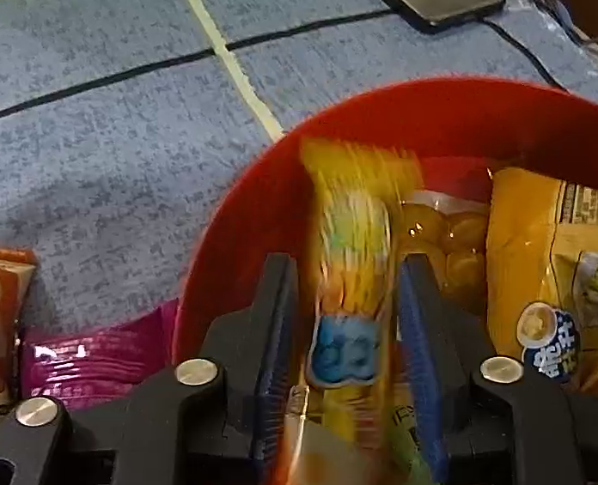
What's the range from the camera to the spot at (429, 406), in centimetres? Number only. 8.2
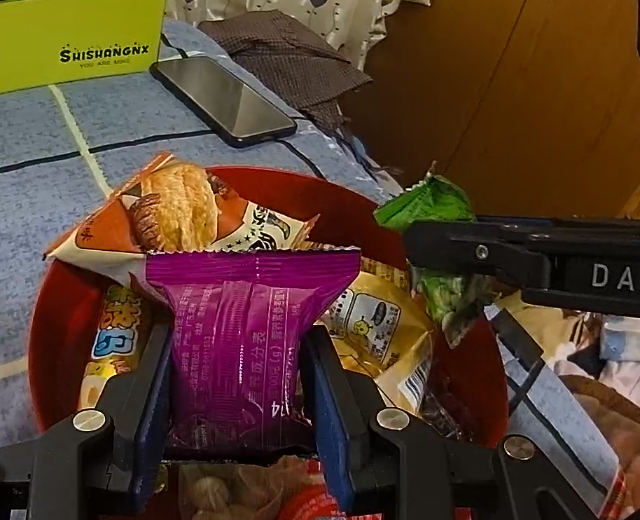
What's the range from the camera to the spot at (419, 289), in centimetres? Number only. 17.2
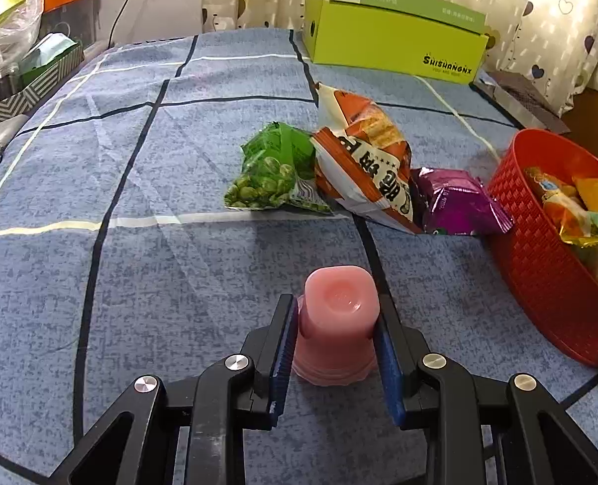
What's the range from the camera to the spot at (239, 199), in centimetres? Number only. 16.0
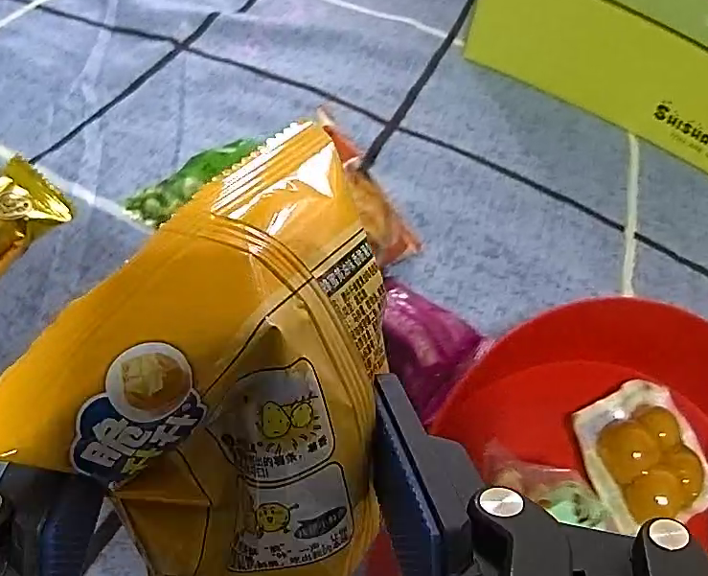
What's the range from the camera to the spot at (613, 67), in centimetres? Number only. 39.5
